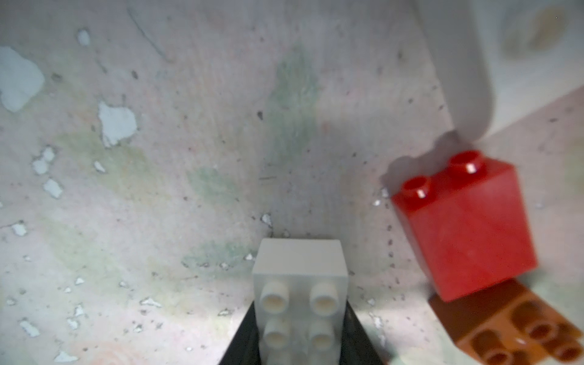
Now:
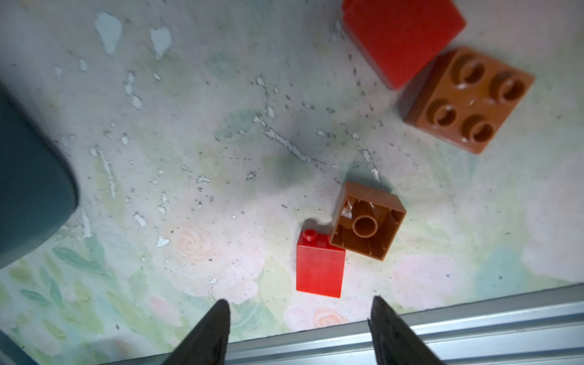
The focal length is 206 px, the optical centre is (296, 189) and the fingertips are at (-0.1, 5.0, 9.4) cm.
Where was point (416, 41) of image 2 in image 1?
[480, 264]
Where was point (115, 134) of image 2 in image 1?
[2, 217]
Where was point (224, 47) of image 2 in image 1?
[223, 166]
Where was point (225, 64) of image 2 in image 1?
[220, 185]
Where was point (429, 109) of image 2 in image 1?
[476, 339]
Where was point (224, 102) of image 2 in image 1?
[206, 227]
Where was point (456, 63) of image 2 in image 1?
[519, 306]
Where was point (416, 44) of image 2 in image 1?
[480, 266]
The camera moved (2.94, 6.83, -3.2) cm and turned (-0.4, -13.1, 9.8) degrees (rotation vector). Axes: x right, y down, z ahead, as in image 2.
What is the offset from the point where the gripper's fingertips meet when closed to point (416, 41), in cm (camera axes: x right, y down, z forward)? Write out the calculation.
Same point in image 1: (480, 264)
Lens distortion: small
Corrected for the turn = (480, 264) rotated by (0.4, 13.1, -9.8) degrees = (603, 238)
Shift in y = 238 - 41 = 197 px
Pixels from centre = 238 - 189 = 49 px
Depth = (focal length * move down - pixels from centre * move ahead) / shift = (206 * 6.83 - 49 * (-3.2)) / 197 = (1406.98 - (-156.8)) / 197 = 1563.78 / 197 = 7.9 cm
Right of the camera ~ 4.6 cm
Down from the camera ~ -5.4 cm
From the fingertips = (right, down, depth) - fingertips = (4.6, -5.4, 7.9) - (-0.1, 5.0, 9.4) = (4.7, -10.4, -1.5) cm
If I closed now, would that point be between the fingertips? no
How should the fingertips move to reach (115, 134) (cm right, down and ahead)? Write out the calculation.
Same point in image 1: (2, 217)
Lens distortion: small
Corrected for the turn = (2, 217) rotated by (0.4, 13.1, -9.8) degrees = (118, 244)
Shift in y = 244 - 134 = 110 px
Pixels from centre = 244 - 189 = 55 px
Depth = (focal length * move down - pixels from centre * move ahead) / shift = (206 * 6.83 - 55 * (-3.2)) / 110 = (1406.98 - (-176)) / 110 = 1582.98 / 110 = 14.4 cm
Right of the camera ~ -12.7 cm
Down from the camera ~ -3.7 cm
From the fingertips = (right, down, depth) - fingertips = (-12.7, -3.7, 14.4) - (-0.1, 5.0, 9.4) = (-12.6, -8.7, 5.0) cm
If I closed now, would that point be between the fingertips? no
